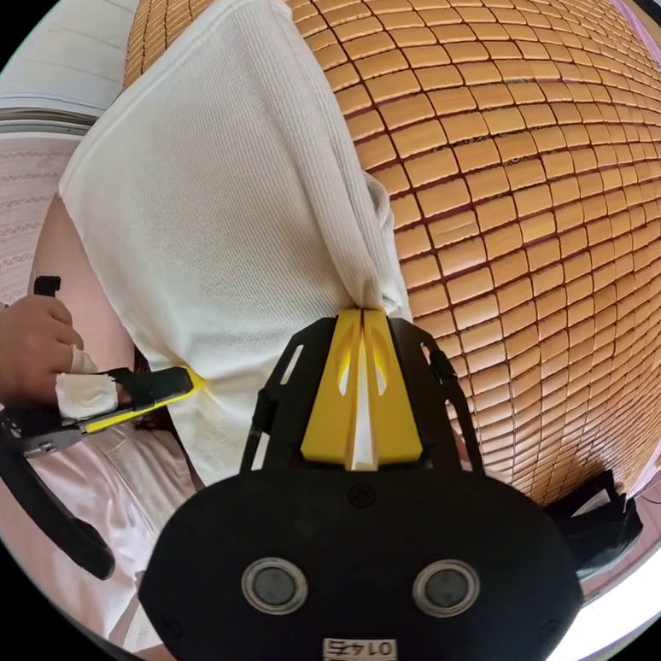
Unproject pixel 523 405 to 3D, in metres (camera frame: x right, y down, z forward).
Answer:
(0.193, 0.082, 0.187)

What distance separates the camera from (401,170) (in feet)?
0.436

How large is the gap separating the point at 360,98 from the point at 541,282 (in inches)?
8.07

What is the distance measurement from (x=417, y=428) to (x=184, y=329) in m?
0.193

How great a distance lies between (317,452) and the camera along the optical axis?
6.3cm

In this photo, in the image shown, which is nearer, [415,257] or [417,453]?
[417,453]

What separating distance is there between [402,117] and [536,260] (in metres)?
0.154

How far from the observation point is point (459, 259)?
0.493 ft

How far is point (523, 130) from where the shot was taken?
3.96 inches

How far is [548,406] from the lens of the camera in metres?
0.183

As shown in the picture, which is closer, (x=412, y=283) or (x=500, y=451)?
(x=412, y=283)

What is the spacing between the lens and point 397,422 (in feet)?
0.225

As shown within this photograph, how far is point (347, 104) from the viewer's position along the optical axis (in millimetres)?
120

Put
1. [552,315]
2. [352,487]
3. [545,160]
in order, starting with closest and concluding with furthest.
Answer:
[352,487] → [545,160] → [552,315]

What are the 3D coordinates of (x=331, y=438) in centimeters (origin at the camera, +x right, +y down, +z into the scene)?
(0.0, 3.1, 6.6)

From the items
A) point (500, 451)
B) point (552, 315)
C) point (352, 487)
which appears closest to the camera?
point (352, 487)

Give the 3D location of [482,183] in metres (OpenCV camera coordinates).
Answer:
(0.106, -0.104, 0.126)

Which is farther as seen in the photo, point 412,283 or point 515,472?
point 515,472

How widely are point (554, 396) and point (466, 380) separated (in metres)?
0.121

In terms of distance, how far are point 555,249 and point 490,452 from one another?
225 mm

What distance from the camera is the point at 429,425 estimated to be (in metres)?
0.065

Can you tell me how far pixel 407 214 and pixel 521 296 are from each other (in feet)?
0.384

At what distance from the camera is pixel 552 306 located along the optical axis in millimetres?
150
